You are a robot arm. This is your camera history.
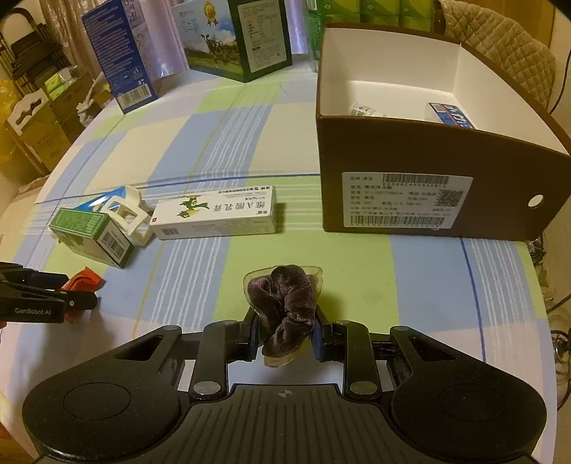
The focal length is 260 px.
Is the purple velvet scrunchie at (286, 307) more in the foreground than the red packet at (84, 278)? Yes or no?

yes

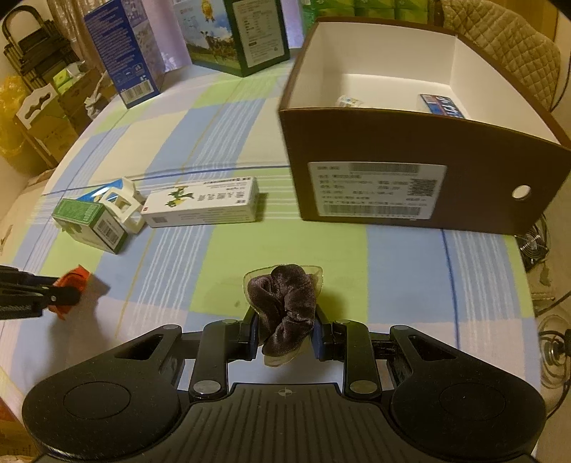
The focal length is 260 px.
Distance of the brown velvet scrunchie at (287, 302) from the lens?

Its depth is about 12.2 centimetres.

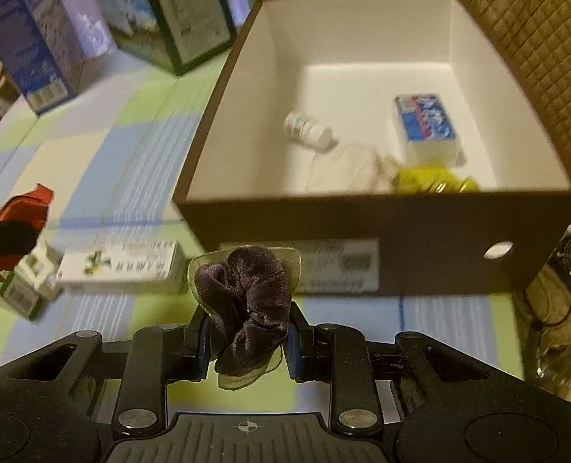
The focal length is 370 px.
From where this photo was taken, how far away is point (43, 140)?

That's 51.7 centimetres.

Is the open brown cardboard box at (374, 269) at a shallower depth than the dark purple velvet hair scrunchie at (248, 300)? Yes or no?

no

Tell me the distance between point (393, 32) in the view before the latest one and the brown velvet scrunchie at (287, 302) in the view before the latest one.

Somewhere around 46.2 centimetres.

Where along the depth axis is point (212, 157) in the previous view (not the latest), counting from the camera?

Somewhere near 32.9 centimetres.

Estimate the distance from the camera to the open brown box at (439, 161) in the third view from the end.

15.3 centimetres.

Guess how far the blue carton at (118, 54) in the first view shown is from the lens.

Looks like 36.2 centimetres.

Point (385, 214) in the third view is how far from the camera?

It's roughly 20.0 centimetres from the lens.

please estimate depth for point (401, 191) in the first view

18.4 centimetres or so.

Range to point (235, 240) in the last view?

Maybe 23.6 centimetres.

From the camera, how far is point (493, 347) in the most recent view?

Roughly 24.0 centimetres.

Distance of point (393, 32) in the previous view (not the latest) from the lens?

Depth: 30.9 centimetres.

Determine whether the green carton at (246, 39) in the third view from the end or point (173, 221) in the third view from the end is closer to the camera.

Point (173, 221) in the third view from the end, I think.

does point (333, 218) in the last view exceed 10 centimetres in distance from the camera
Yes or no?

yes

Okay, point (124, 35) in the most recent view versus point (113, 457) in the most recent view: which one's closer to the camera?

The nearer one is point (113, 457) in the most recent view.

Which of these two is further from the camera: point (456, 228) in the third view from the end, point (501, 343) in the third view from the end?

Looks like point (456, 228) in the third view from the end.

